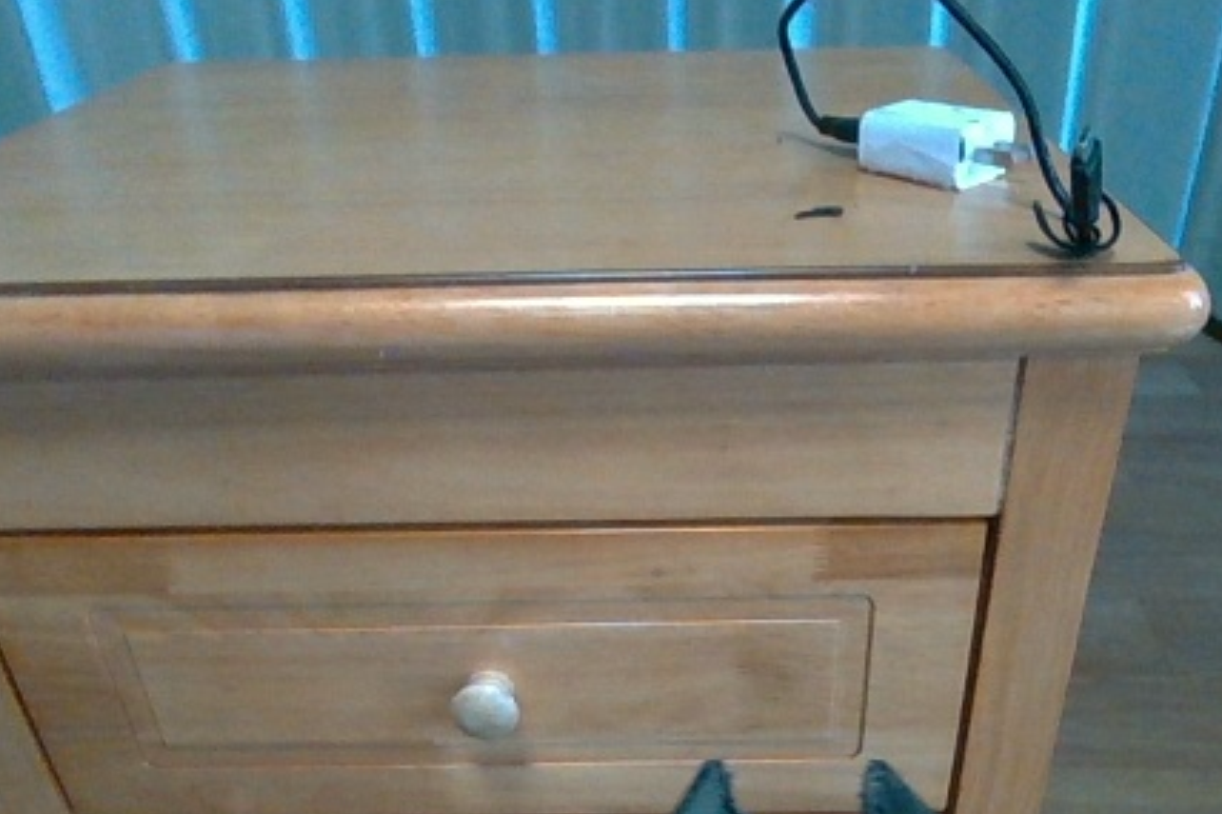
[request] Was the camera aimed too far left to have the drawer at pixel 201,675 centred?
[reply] no
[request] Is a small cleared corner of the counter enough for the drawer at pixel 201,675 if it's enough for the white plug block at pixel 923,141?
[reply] no
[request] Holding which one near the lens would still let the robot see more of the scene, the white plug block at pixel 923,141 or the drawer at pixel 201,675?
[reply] the white plug block
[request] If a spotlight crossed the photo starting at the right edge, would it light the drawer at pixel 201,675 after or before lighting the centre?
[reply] after
